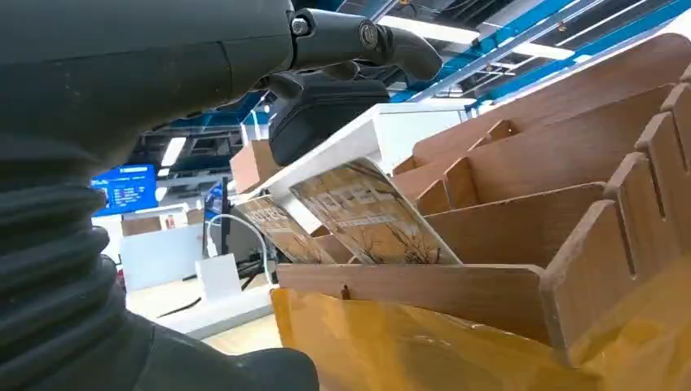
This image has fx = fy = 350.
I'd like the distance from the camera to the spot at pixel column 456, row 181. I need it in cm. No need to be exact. Depth: 19 centimetres.
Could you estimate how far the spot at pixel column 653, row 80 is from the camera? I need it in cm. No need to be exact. 15 centimetres from the camera.
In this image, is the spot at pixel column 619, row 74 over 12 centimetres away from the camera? yes
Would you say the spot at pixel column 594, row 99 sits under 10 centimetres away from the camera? no
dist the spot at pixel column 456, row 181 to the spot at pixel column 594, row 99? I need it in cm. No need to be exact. Roughly 8 centimetres.
